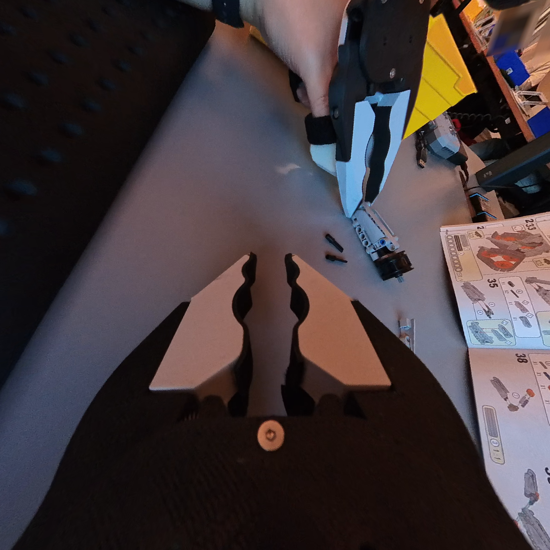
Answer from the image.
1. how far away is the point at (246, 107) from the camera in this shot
22.7cm
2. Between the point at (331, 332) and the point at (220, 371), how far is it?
3.9cm
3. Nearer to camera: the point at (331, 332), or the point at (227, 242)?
The point at (331, 332)
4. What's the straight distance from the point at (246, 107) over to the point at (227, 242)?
15.3cm
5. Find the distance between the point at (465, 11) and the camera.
244.8cm
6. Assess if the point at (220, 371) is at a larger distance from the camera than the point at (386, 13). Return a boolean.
False
